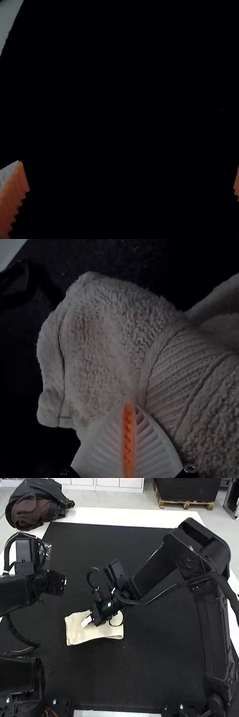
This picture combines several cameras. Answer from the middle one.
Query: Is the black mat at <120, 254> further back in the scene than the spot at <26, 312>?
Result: nope
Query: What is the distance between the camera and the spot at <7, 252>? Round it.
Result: 0.47 m
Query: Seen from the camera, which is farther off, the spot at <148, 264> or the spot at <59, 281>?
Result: the spot at <59, 281>
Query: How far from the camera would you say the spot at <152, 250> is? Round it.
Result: 0.19 m
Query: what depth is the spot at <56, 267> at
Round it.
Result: 0.28 m
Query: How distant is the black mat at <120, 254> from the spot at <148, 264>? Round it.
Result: 0.04 m
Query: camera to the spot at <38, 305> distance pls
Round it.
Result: 0.28 m
